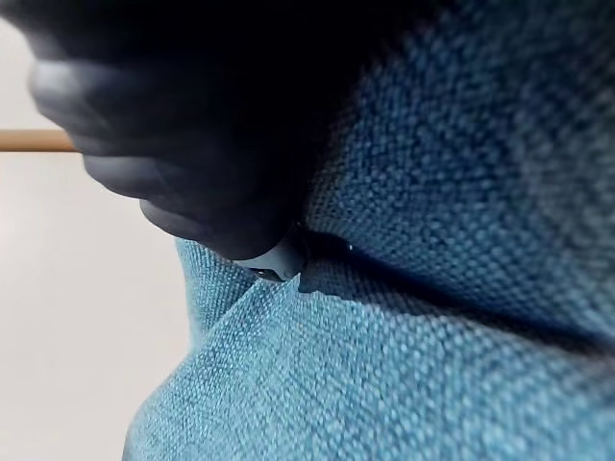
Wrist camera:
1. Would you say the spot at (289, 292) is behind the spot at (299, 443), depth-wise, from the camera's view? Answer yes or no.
Yes.
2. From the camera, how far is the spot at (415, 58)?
4.9 centimeters.
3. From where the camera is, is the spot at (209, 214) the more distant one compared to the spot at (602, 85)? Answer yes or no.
Yes.
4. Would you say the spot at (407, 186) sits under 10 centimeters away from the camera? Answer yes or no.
Yes.
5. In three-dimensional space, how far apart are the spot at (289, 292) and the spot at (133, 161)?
6.3 centimeters.
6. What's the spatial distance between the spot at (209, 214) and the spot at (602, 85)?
7.5 centimeters.
